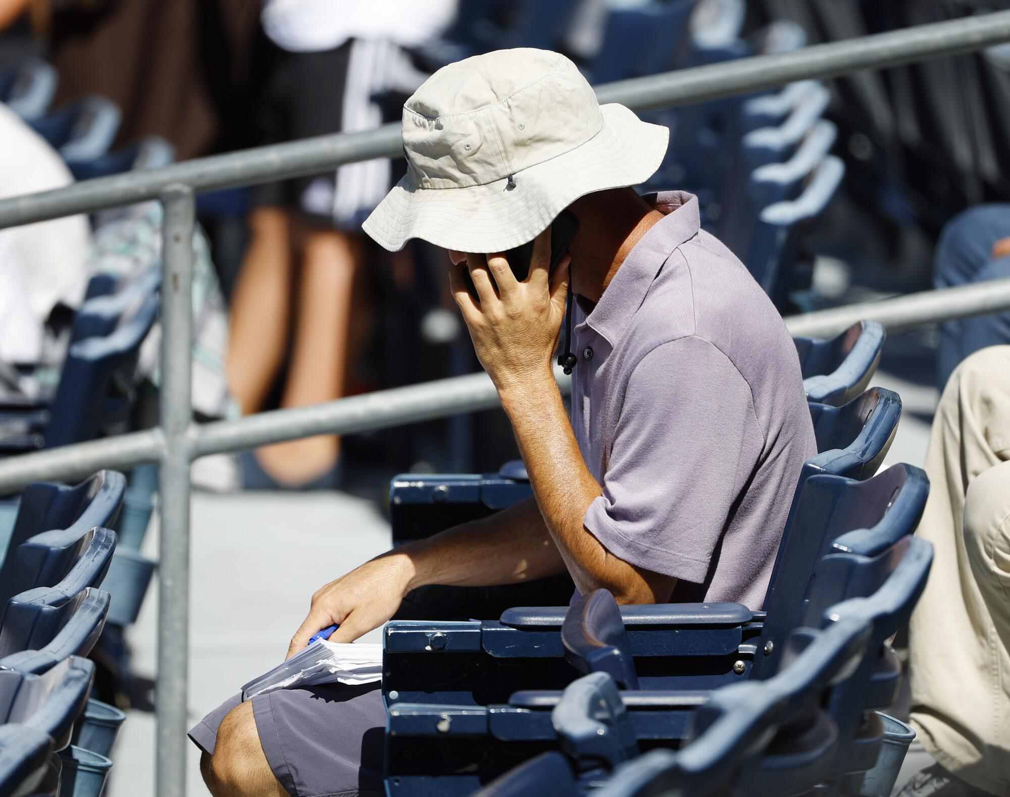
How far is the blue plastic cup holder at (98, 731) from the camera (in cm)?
1522.6
